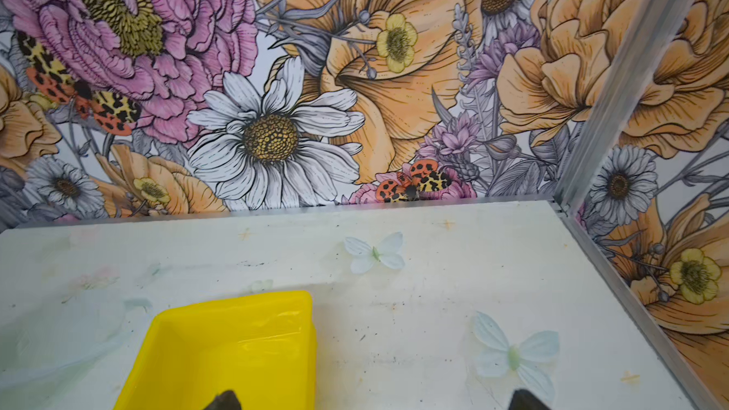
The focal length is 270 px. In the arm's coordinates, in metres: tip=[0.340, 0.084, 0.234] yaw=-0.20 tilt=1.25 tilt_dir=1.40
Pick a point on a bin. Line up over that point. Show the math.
Bin: at (244, 328)
Going straight down, the gripper lands: below the image
Error right in the image: about -0.172 m
Error up in the image: about 0.142 m
Image right, in the arm's axes = (cos(yaw), sin(yaw)) = (cos(-0.20), sin(-0.20)) = (0.980, -0.199)
Image up, in the arm's axes = (-sin(yaw), cos(yaw)) = (0.199, 0.980)
Move = error right * image right + error up * image up = -0.172 * (0.980, -0.199) + 0.142 * (0.199, 0.980) = (-0.140, 0.173) m
New position = tip + move = (0.340, 0.084) + (-0.140, 0.173) = (0.200, 0.257) m
Distance to move = sqrt((-0.140)^2 + 0.173^2) = 0.223 m
Lined up to begin with (within 0.02 m)? 0.223 >= 0.02, so no
